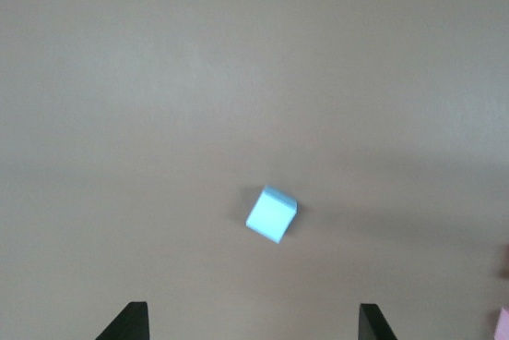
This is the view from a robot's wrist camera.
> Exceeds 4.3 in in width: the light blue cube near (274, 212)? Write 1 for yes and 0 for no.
0
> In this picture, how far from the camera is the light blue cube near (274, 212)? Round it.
56 cm
